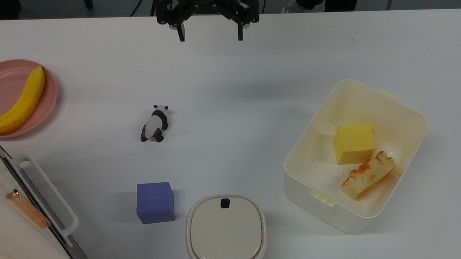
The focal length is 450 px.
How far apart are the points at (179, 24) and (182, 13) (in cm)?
3.8
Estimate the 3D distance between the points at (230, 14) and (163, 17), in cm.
9.9
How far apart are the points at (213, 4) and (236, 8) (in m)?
0.047
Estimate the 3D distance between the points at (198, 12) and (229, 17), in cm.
4.5
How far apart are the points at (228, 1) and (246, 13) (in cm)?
4.4
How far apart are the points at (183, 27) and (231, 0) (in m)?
0.111
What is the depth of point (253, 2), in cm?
62.9
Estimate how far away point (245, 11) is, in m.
0.666
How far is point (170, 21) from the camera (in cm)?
66.8
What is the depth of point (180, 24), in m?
0.682
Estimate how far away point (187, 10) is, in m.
0.634
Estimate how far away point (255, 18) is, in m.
0.658
